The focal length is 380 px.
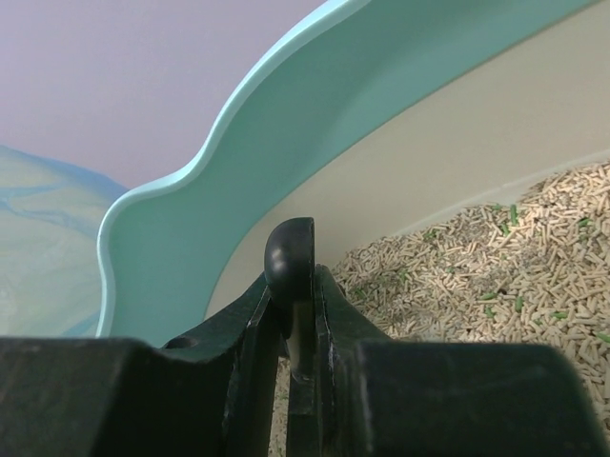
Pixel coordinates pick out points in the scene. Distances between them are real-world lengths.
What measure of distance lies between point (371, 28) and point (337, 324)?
0.107 metres

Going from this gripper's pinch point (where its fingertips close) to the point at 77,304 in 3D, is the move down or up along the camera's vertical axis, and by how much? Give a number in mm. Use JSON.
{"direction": "down", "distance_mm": 33}

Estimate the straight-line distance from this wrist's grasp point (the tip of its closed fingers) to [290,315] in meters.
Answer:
0.039

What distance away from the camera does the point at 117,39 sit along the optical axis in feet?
1.416

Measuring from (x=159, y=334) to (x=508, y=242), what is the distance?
0.212 metres

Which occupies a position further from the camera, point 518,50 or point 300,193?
point 300,193

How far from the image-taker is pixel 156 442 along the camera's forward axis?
39 mm

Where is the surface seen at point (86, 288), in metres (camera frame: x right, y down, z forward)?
(-0.154, 0.042, 0.252)

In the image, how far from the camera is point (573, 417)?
0.030m

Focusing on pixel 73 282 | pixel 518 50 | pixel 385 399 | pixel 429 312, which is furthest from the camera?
pixel 73 282

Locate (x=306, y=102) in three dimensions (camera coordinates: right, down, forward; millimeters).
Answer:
(-3, -59, 178)

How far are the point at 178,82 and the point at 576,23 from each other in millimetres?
441

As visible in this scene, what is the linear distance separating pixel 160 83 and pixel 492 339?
1.523ft

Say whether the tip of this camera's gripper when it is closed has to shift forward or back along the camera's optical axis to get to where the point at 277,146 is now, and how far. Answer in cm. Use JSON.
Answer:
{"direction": "forward", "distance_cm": 5.7}

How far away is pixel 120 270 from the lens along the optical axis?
0.209 metres

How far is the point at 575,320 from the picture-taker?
0.517 ft

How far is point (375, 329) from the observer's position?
0.278ft

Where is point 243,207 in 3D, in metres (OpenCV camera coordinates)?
(-0.046, -0.013, 0.251)

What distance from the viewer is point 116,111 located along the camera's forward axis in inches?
19.47

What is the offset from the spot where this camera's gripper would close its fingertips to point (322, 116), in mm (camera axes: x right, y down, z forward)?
(10, -74, 42)

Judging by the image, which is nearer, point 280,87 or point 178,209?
point 280,87

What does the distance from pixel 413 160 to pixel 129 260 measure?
17.2 cm

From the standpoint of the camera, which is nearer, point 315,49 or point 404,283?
point 315,49

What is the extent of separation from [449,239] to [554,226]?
6.1 centimetres

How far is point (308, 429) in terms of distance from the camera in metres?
0.117

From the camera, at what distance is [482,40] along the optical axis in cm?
14.0

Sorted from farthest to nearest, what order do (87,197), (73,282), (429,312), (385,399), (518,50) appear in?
(87,197)
(73,282)
(429,312)
(518,50)
(385,399)
